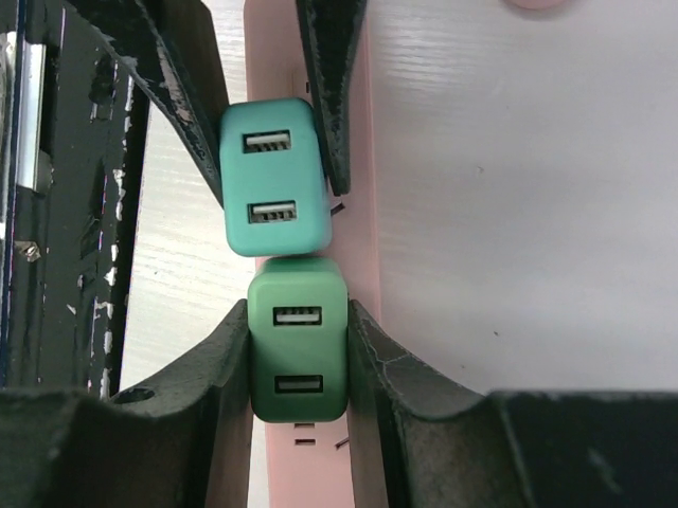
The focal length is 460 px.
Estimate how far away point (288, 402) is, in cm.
11.6
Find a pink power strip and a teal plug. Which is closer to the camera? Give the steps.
Pink power strip: at (308, 468), depth ≈ 16.4 cm
Teal plug: at (271, 164), depth ≈ 11.6 cm
Compare the depths: 11.6 < 16.4
Closer: teal plug
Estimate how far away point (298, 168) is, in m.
0.116
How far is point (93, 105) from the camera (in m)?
0.218
